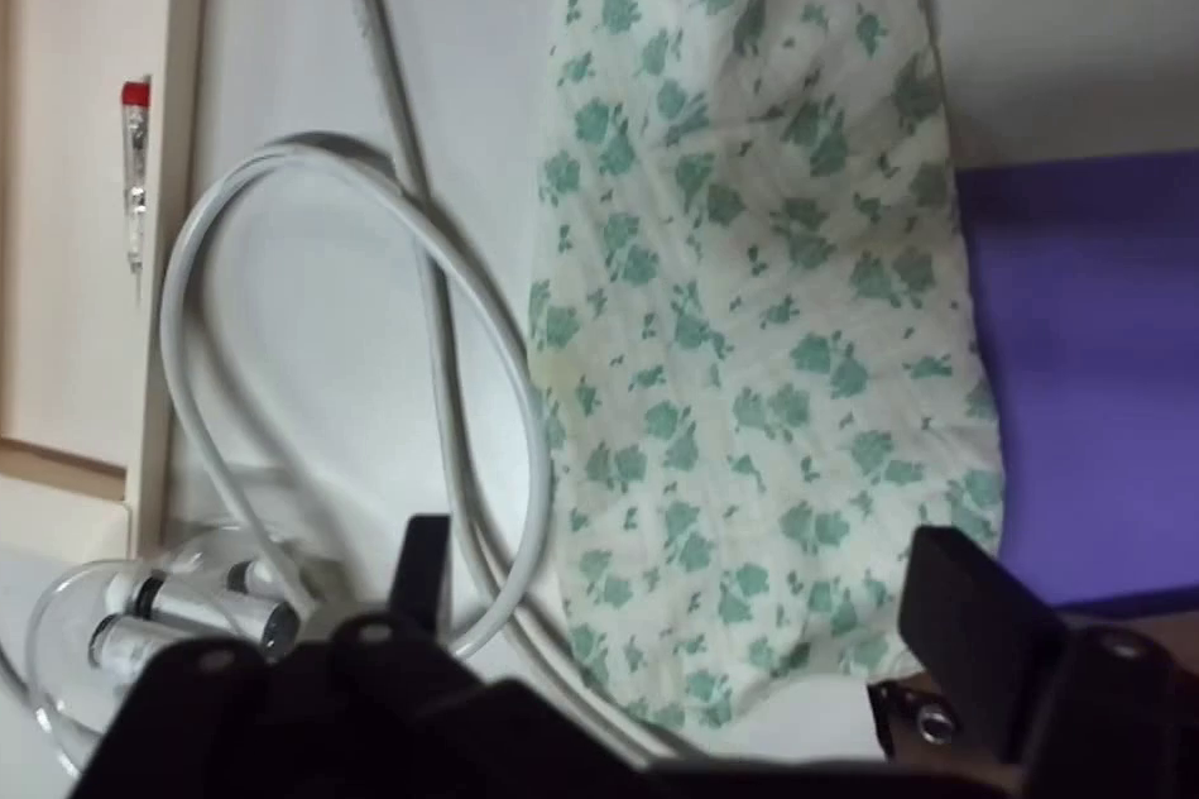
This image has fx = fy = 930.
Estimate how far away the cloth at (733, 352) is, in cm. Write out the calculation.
True size ≈ 15.3 cm
Endpoints: (533, 377), (974, 324)
Size in the image = sqrt((974 - 533)^2 + (377 - 324)^2) = 444 px
Depth = focal length * true size / size in the image = 930 * 15.3 / 444 = 32.0 cm
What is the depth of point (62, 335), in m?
0.415
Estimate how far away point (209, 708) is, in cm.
10.1
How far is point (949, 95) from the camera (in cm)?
29.4
